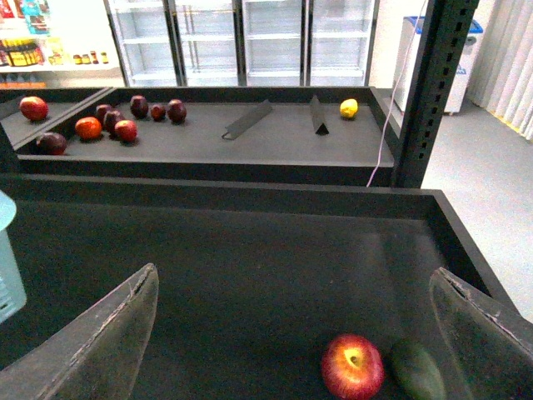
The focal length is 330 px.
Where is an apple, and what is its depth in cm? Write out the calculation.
Location: (352, 364)
Opposite edges: (321, 366), (383, 366)
Span in the image = 383 − 321 = 62 px
True span ≈ 7.9 cm
Depth = focal length × true span / span in the image = 330 × 7.9 / 62 = 42.0 cm
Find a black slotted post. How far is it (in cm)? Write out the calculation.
Location: (448, 17)
Opposite edges: (411, 85), (447, 96)
Span in the image = √((447 − 411)² + (96 − 85)²) = 38 px
True span ≈ 7.0 cm
Depth = focal length × true span / span in the image = 330 × 7.0 / 38 = 60.8 cm
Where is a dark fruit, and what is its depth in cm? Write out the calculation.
Location: (176, 112)
Opposite edges: (176, 99), (176, 122)
Span in the image = 122 − 99 = 23 px
True span ≈ 9.0 cm
Depth = focal length × true span / span in the image = 330 × 9.0 / 23 = 129.1 cm
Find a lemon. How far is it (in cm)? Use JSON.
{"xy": [348, 107], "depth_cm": 127.6}
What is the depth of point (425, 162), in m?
0.72
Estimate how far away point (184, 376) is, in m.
0.47
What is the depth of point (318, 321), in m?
0.54
